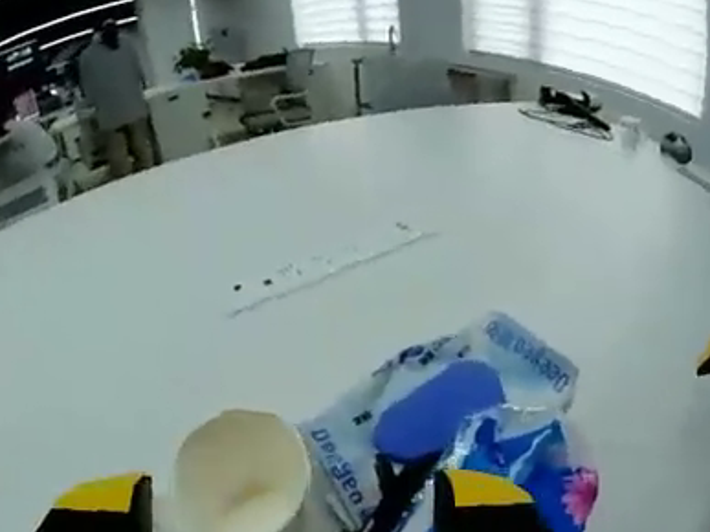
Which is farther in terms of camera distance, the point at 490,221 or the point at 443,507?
the point at 490,221

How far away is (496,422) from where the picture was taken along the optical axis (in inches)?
8.71

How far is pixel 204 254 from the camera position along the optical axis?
0.468 metres

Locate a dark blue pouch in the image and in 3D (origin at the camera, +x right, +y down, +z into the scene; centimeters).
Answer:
(435, 406), at (6.1, 10.0, 26.7)

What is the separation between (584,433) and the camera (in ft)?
0.830

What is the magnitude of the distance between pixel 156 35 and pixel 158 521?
597.2 cm

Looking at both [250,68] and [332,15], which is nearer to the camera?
[250,68]

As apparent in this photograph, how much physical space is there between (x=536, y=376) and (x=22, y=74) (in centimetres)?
343.7

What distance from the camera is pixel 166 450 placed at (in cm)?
24.0

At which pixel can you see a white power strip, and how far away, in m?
(331,265), 0.443 m

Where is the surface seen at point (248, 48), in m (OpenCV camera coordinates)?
(-1.373, -3.150, 4.792)

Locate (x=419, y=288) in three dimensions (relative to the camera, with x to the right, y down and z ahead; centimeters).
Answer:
(6.8, 2.3, 40.7)

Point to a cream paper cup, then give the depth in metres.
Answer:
[243,479], 0.194 metres

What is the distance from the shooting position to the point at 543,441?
0.195 m

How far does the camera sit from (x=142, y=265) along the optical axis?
452 mm

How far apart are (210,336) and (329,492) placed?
0.200 m

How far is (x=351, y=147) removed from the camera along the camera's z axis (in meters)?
0.820

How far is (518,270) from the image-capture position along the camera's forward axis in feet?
1.430

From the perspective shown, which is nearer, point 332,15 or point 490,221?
point 490,221

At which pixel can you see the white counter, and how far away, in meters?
(573,255), 0.469 meters

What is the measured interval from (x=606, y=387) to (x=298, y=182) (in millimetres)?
551
